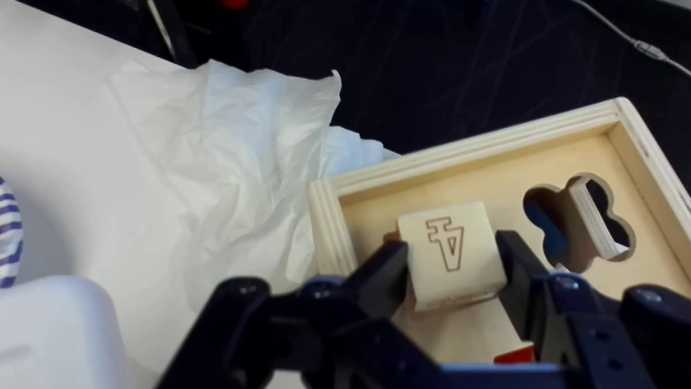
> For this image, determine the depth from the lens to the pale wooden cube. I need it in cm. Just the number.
15.9
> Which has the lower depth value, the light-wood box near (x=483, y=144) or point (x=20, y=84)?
light-wood box near (x=483, y=144)
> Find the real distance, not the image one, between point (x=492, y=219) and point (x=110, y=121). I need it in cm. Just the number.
29.3
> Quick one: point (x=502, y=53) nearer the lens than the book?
not in frame
